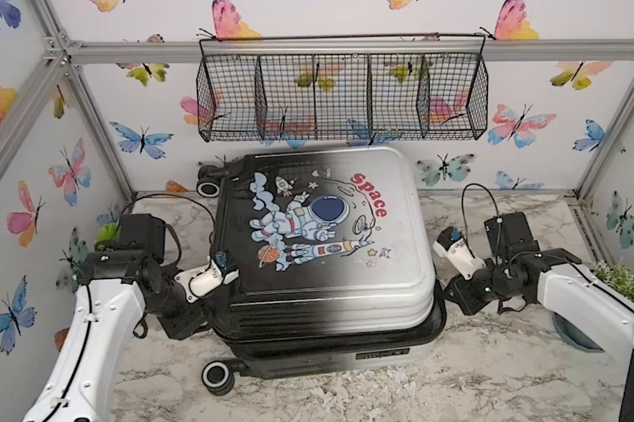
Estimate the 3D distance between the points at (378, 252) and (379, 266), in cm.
3.0
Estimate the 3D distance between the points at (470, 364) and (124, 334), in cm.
66.2
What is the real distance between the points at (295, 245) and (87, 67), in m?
0.603
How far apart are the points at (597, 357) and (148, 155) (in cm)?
109.7
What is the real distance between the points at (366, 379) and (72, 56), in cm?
85.9
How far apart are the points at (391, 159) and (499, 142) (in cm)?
34.5
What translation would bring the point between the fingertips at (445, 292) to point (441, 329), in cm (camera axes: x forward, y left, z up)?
-5.6, 2.0, -6.1
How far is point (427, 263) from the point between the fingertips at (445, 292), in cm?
13.7
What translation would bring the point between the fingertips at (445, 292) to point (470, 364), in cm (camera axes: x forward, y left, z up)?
2.1, -5.5, -14.4
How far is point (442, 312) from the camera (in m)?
0.889
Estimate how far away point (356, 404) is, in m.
0.888
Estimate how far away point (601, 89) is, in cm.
103.1
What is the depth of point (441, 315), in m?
0.881
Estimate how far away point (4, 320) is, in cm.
83.0
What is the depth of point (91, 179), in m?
1.117
